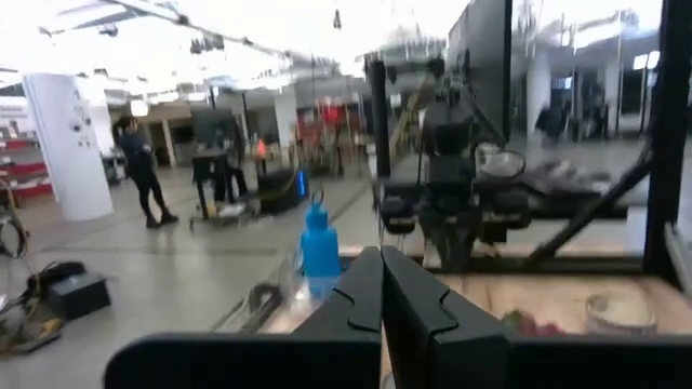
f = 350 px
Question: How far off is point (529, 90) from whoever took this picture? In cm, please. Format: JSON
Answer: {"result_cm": 495.5}

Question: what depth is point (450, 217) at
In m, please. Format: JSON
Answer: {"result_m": 0.457}

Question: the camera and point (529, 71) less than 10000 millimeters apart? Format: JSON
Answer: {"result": true}

